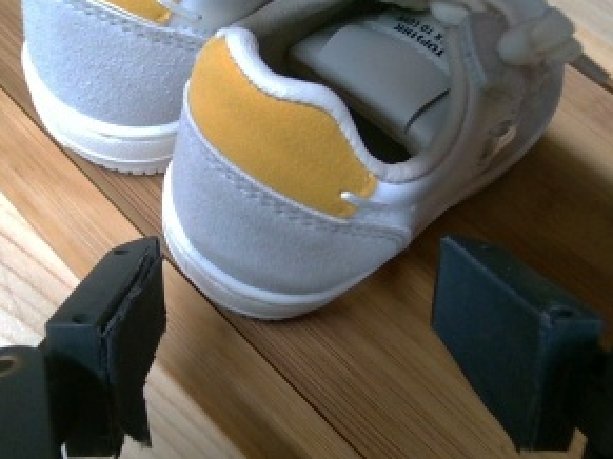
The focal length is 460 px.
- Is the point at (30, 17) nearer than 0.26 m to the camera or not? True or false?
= true
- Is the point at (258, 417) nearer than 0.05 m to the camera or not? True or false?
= false
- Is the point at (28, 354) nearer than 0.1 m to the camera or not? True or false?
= true
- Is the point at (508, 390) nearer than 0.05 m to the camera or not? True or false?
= false
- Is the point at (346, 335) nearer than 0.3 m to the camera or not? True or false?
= true
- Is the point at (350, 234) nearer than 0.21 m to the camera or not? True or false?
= true
